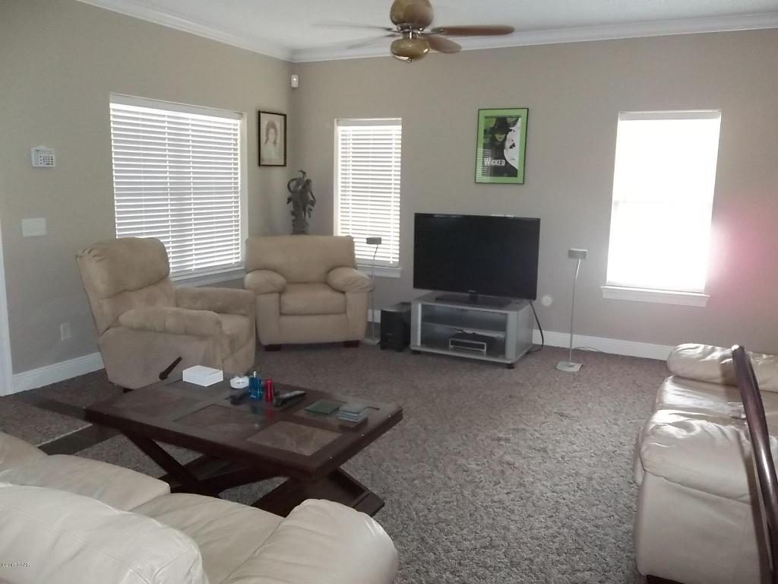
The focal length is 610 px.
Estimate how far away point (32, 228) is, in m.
4.10
